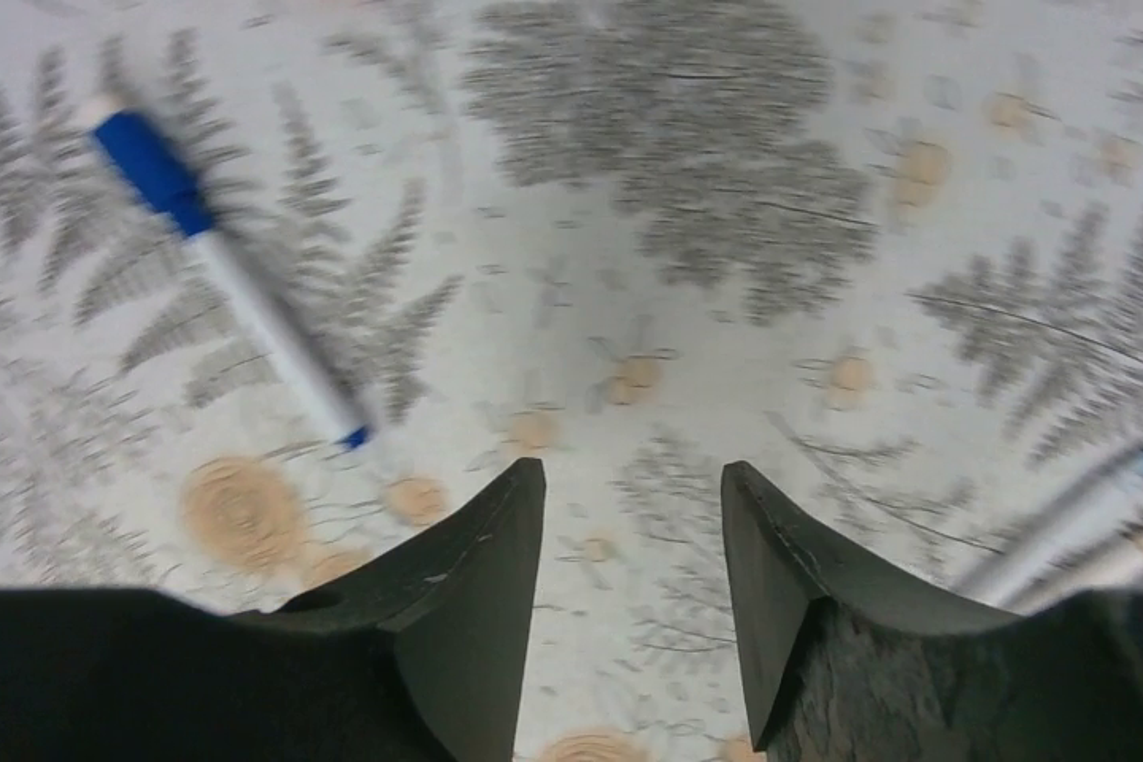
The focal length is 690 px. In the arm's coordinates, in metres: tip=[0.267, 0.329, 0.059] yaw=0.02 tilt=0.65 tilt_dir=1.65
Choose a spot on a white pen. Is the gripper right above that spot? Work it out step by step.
White pen: at (137, 150)
Going straight down, the gripper lands at: (644, 408)
Error right in the image ≈ -0.133 m
Error up in the image ≈ 0.074 m
Image right, in the arm's axes = (cos(yaw), sin(yaw)) = (cos(0.02), sin(0.02)) = (1.000, 0.020)
Image up, in the arm's axes = (-sin(yaw), cos(yaw)) = (-0.020, 1.000)
Move = error right × image right + error up × image up = -0.133 × (1.000, 0.020) + 0.074 × (-0.020, 1.000) = (-0.134, 0.071) m
New position = tip + move = (0.267, 0.329) + (-0.134, 0.071) = (0.133, 0.400) m
Distance to move = √((-0.134)² + 0.071²) = 0.152 m
Lined up (within 0.02 m)? 0.152 ≥ 0.02, so no
